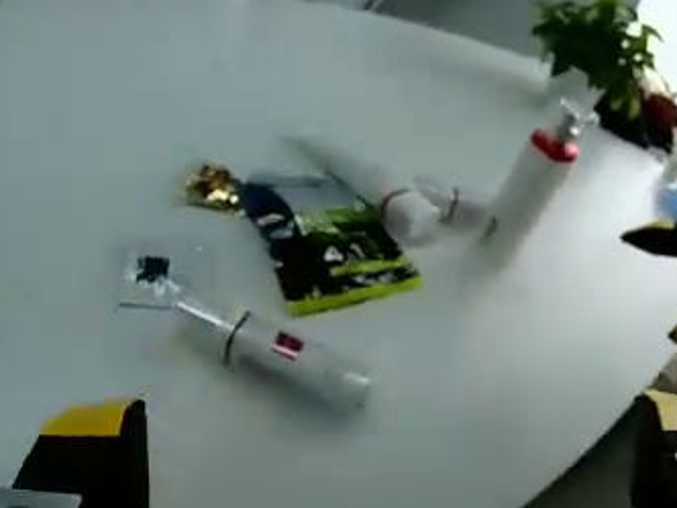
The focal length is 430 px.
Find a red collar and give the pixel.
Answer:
(555, 147)

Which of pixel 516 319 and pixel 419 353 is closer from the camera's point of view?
pixel 419 353

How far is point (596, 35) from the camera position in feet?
2.701

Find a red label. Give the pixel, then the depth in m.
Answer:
(288, 341), 0.236 m

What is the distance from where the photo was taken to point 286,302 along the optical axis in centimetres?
29.0

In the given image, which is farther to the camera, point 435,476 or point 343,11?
point 343,11

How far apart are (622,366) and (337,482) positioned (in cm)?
28.7

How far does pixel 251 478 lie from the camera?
198mm

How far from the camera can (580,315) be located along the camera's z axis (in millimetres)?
368

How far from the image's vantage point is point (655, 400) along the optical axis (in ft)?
0.287

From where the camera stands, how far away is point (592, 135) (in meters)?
0.913

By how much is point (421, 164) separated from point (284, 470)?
0.384 meters

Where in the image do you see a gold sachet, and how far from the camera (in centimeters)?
(215, 188), 35.2 centimeters

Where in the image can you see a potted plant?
[600,41]

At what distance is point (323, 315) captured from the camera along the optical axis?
29.3 cm

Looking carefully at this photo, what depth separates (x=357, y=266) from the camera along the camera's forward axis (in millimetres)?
335

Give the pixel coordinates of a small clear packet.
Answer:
[153,272]

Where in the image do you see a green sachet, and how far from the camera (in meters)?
[333, 245], 0.343 meters

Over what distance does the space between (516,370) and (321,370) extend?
0.526 feet

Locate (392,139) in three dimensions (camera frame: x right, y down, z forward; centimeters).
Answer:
(6.7, -14.2, 52.3)

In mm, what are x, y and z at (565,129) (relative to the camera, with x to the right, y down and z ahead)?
(184, -99, 306)

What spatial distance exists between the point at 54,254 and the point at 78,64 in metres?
0.350

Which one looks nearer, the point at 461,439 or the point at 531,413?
the point at 461,439
